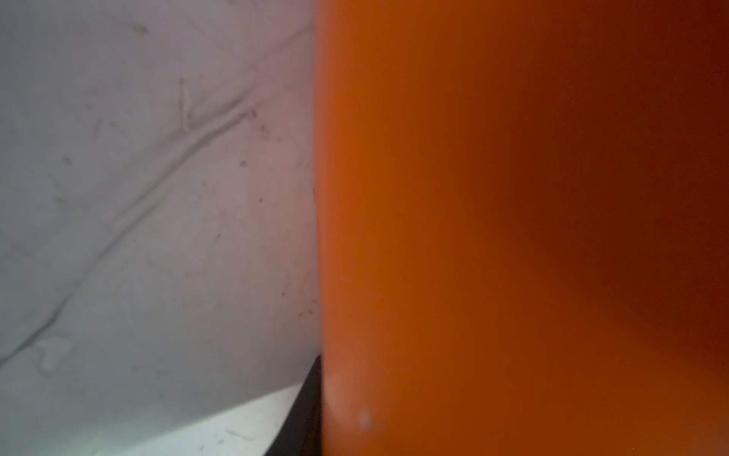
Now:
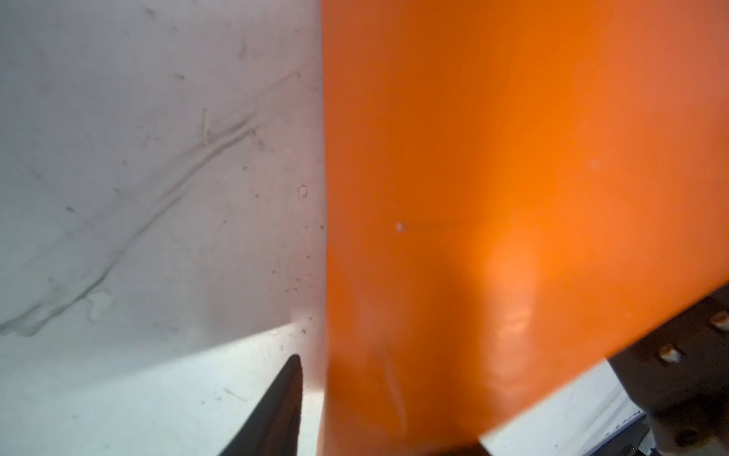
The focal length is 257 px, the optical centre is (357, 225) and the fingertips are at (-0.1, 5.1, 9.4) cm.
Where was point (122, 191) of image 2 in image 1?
[69, 200]
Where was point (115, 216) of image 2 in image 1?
[63, 236]
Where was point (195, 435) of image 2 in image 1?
out of view
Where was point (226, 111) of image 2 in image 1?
[213, 83]
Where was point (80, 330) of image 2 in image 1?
[31, 386]
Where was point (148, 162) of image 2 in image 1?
[104, 158]
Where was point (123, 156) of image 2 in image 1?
[65, 151]
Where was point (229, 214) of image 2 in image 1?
[224, 226]
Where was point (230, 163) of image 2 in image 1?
[222, 157]
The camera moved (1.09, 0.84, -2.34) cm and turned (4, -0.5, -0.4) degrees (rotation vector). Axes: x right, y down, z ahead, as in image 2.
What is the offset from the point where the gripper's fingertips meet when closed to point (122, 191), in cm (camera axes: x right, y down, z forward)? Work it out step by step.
In image 1: (69, 200)
Lens distortion: small
Without the rotation = (69, 200) rotated by (-4, 0.5, 0.4) degrees = (75, 216)
Parallax in x = 75 − 122 = -47 px
Pixels from centre = 75 − 357 = -282 px
Depth = (focal length × move right − pixels from centre × move ahead) / parallax = (257 × 1.09 − (-282) × (-2.34)) / (-47) = (280.13 − 659.88) / (-47) = -379.75 / (-47) = 8.1 cm
Right of the camera = (x − centre x) × depth / focal length = (122 − 357) × 8.1 / 257 = -7.4 cm
Down from the camera = (y − centre y) × depth / focal length = (191 − 225) × 8.1 / 257 = -1.1 cm
From the fingertips = (right, down, depth) − fingertips = (-7.4, -1.1, 8.1) − (-0.1, 5.1, 9.4) = (-7.3, -6.2, -1.3) cm
Is that point where the fingertips would close? no
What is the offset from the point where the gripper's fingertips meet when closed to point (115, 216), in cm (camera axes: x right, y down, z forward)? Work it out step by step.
In image 1: (63, 236)
Lens distortion: small
Without the rotation = (63, 236) rotated by (-4, 0.5, 0.4) degrees = (67, 252)
Parallax in x = 67 − 115 = -48 px
Pixels from centre = 67 − 357 = -290 px
Depth = (focal length × move right − pixels from centre × move ahead) / parallax = (257 × 1.09 − (-290) × (-2.34)) / (-48) = (280.13 − 678.6) / (-48) = -398.47 / (-48) = 8.3 cm
Right of the camera = (x − centre x) × depth / focal length = (115 − 357) × 8.3 / 257 = -7.8 cm
Down from the camera = (y − centre y) × depth / focal length = (216 − 225) × 8.3 / 257 = -0.3 cm
From the fingertips = (right, down, depth) − fingertips = (-7.8, -0.3, 8.3) − (-0.1, 5.1, 9.4) = (-7.7, -5.4, -1.1) cm
Is that point where the fingertips would close? no
